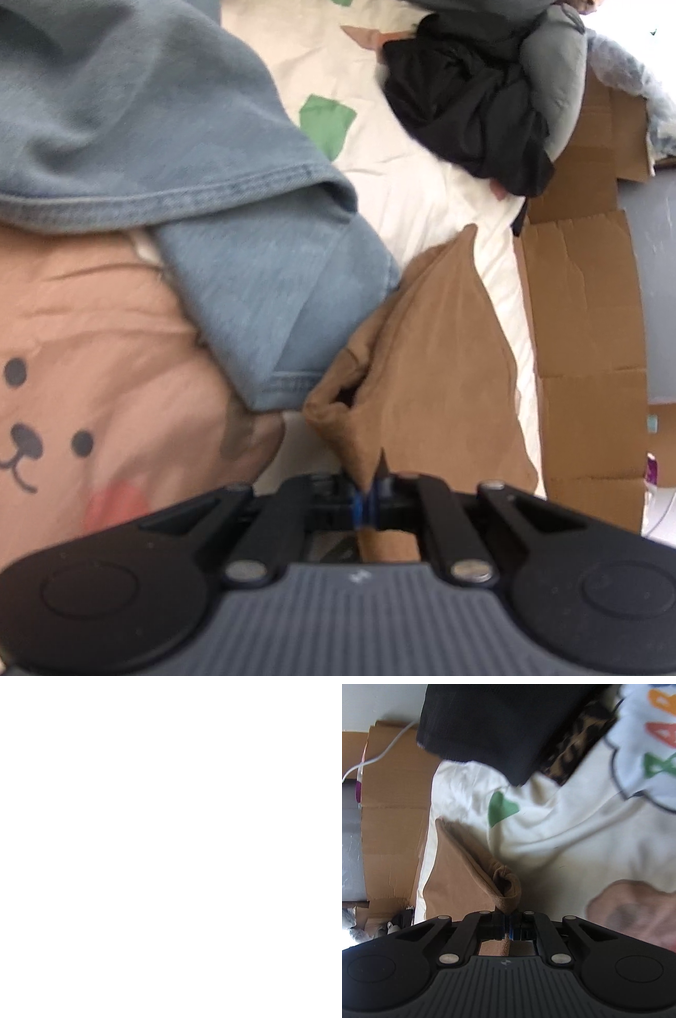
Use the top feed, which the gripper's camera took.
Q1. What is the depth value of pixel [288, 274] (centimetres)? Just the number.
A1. 19.3

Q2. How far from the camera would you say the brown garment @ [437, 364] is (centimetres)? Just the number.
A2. 29.2

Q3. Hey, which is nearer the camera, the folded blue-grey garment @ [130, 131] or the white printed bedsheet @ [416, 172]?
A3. folded blue-grey garment

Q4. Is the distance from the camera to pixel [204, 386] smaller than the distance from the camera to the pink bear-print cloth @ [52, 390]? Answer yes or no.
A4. No

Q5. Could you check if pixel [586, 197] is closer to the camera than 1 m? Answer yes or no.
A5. Yes

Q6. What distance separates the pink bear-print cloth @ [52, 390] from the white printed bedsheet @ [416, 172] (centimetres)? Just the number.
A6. 32.8

